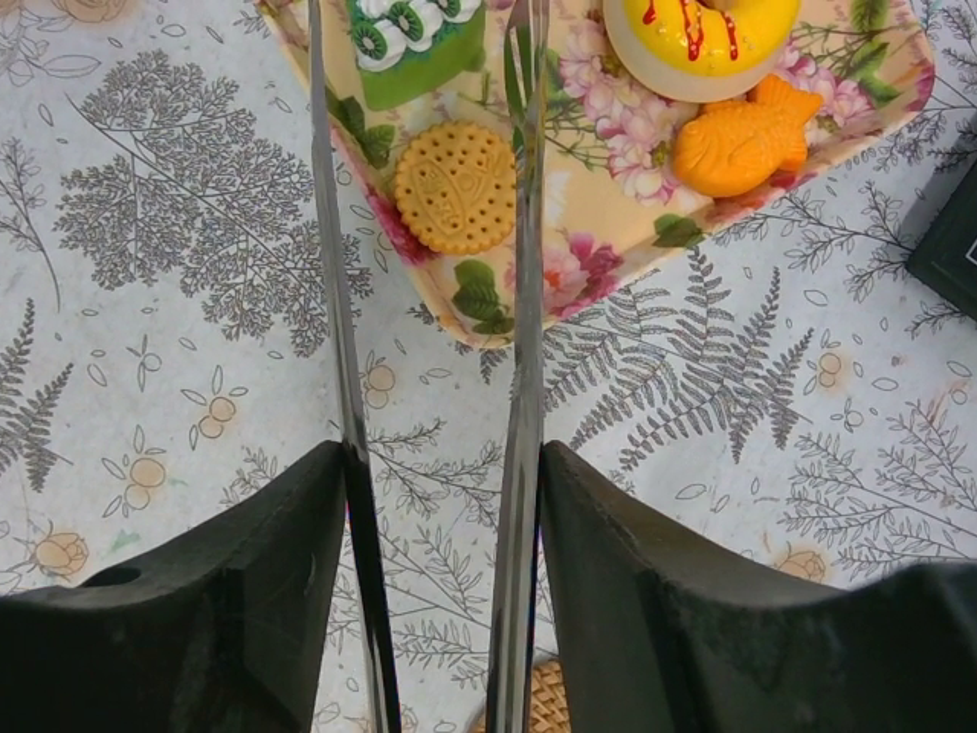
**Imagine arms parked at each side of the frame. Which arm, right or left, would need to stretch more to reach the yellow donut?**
Left.

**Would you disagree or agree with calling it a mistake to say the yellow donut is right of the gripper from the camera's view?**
Disagree.

